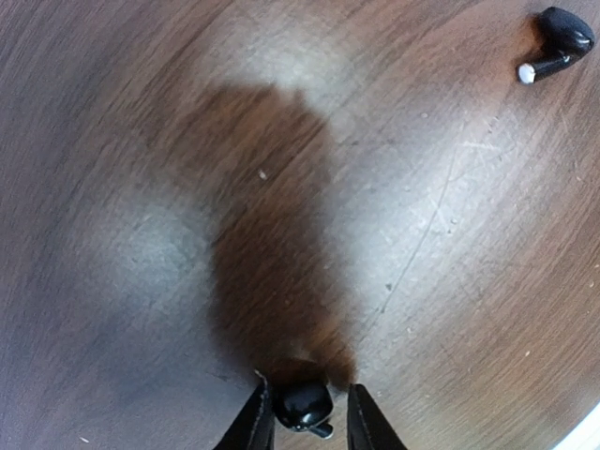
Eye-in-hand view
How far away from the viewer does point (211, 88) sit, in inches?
Around 2.5 in
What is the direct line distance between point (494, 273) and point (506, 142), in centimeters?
Around 4.1 cm
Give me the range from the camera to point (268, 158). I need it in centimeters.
Around 7.0 cm
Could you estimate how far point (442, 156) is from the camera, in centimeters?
Around 7.5 cm
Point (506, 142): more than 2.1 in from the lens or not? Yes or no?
Yes
